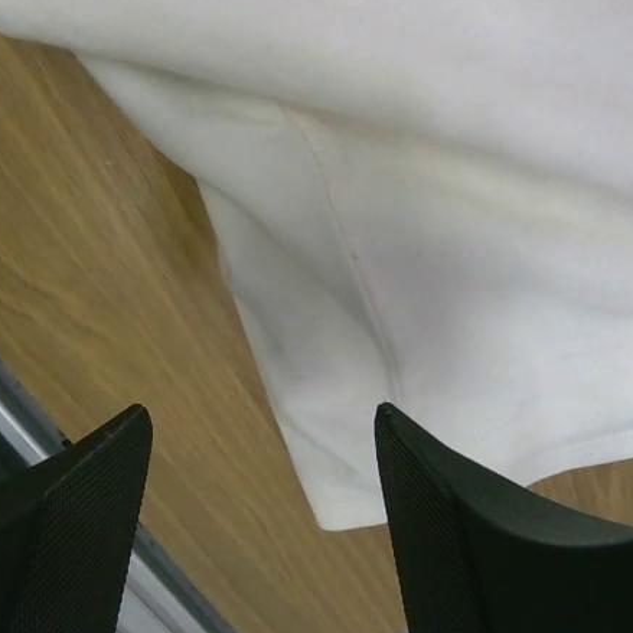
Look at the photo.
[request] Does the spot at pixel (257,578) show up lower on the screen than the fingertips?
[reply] yes
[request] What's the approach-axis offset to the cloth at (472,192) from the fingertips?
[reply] 2.1 in
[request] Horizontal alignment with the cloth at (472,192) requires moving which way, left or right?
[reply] right
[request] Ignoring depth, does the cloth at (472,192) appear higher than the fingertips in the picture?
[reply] yes
